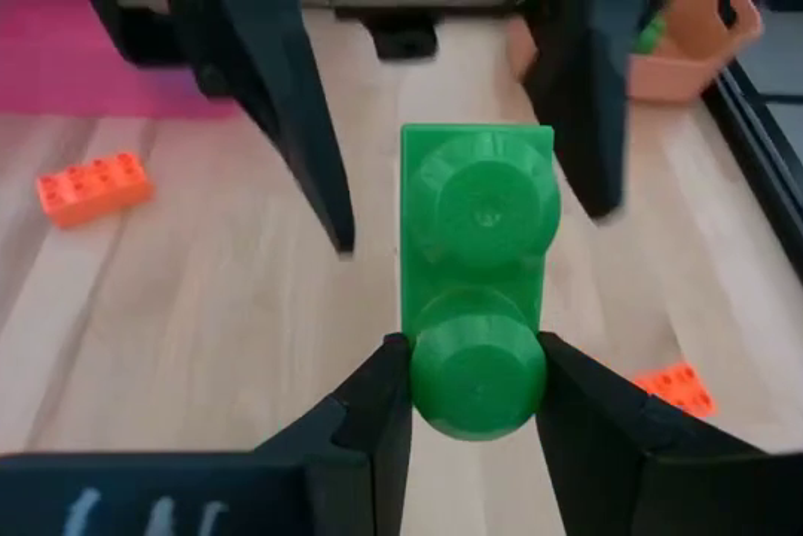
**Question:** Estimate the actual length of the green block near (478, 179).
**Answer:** 5.8 cm.

